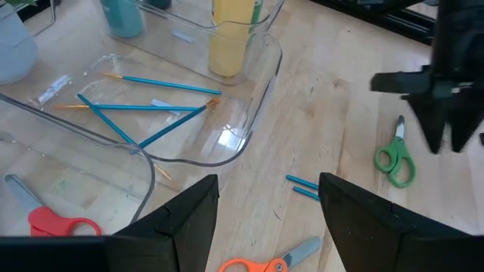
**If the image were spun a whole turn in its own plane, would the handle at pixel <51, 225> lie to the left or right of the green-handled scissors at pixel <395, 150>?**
left

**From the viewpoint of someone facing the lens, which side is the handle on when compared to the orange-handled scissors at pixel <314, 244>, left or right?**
right

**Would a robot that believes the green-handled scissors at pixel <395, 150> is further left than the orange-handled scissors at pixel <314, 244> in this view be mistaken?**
yes

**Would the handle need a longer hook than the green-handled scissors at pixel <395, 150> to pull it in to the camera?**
no

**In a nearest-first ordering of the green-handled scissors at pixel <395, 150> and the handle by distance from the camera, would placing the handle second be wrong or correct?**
wrong

